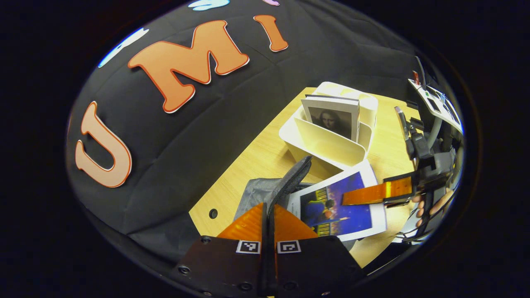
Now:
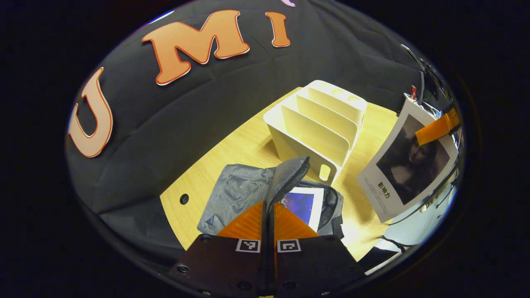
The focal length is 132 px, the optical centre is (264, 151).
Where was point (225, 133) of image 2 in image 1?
[243, 146]
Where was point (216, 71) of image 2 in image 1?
[222, 88]
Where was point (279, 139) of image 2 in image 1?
[296, 150]
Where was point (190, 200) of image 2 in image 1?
[219, 214]
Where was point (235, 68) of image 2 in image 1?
[240, 83]
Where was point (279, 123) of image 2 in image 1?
[294, 137]
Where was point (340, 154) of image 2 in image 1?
[357, 158]
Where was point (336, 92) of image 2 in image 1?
[345, 93]
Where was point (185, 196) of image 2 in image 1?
[214, 211]
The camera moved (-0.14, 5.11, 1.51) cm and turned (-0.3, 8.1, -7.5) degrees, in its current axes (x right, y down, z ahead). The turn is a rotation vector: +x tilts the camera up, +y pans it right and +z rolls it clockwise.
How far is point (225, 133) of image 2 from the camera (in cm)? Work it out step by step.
In image 1: (243, 146)
Lens distortion: small
With the camera's turn undone = (243, 146) rotated by (0.3, -8.1, 7.5) degrees = (224, 141)
Shift in y = 141 - 133 = 8 px, too small to triangulate
Depth ≈ 62.0 cm
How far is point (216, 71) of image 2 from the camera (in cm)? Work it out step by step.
In image 1: (222, 88)
Lens distortion: too large to triangulate
Depth ≈ 38.0 cm
